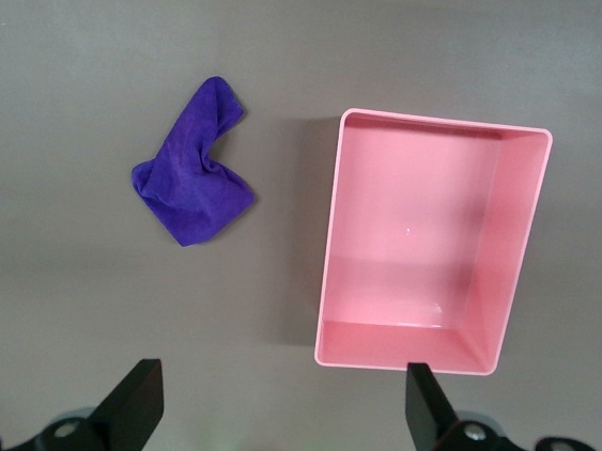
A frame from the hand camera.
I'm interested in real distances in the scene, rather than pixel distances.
1. Quick check: how far is the spot at column 596, row 301 from the spot at column 583, row 79? Answer in a sentence.
The distance from the spot at column 596, row 301 to the spot at column 583, row 79 is 13.2in.
2. I want to know how far the spot at column 454, row 187 is from the camera. Answer in a sentence.
From the viewpoint of this photo, the spot at column 454, row 187 is 22.2in away.
3. Does the spot at column 392, row 388 appear closer to the camera than the spot at column 150, row 31 in this picture?
no
